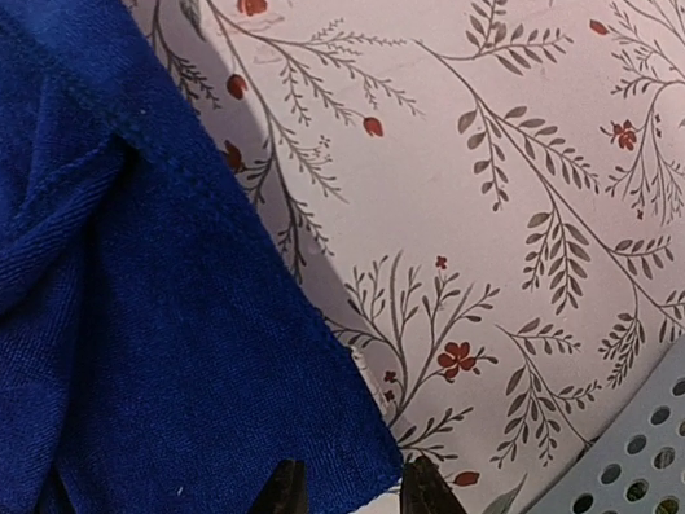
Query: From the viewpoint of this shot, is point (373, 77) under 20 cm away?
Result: Yes
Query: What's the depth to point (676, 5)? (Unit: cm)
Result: ~15.5 cm
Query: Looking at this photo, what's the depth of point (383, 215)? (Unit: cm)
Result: ~13.5 cm
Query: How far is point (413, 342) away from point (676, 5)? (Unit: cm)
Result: ~21.6 cm
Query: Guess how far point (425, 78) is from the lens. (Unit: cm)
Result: ~13.5 cm
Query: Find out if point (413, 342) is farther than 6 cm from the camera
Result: Yes
